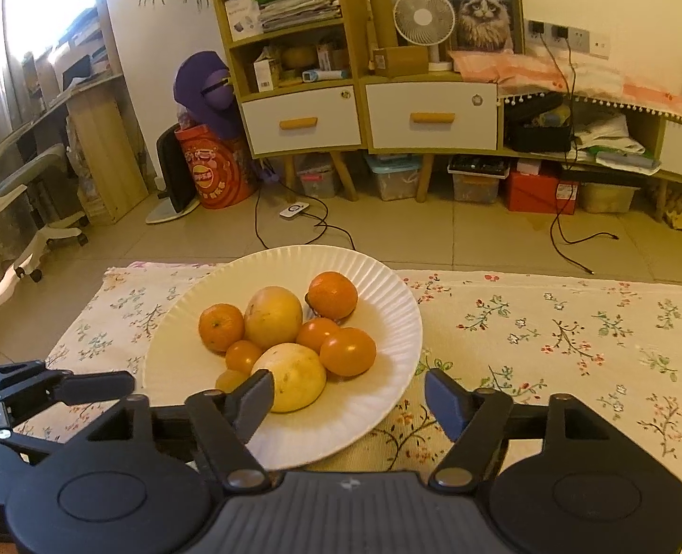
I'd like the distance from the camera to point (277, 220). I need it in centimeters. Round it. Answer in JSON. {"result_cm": 112}
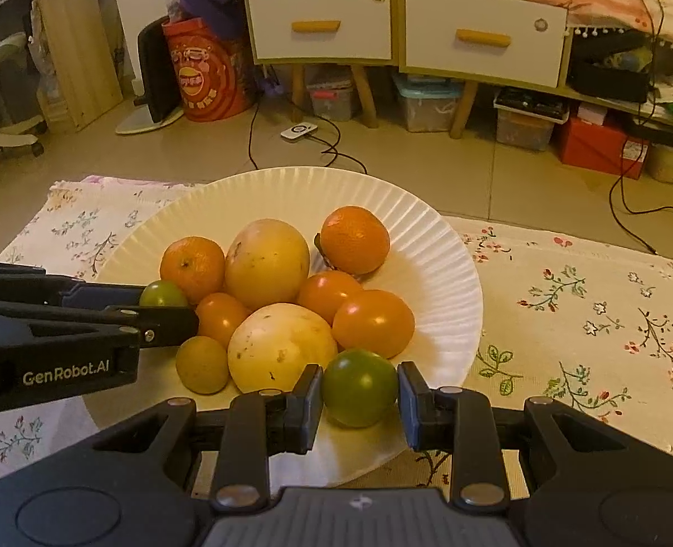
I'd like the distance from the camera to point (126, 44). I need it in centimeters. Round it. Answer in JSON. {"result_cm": 135}
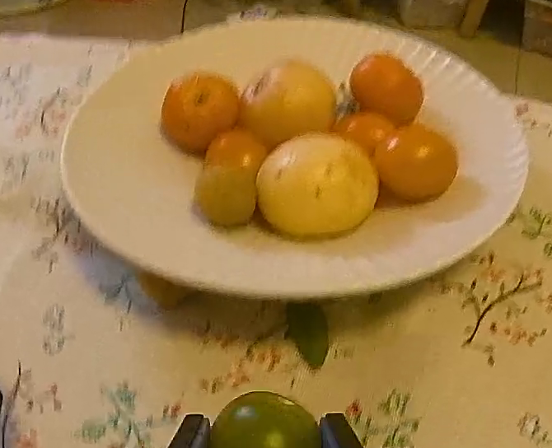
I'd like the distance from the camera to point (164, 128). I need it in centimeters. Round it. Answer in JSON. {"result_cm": 30}
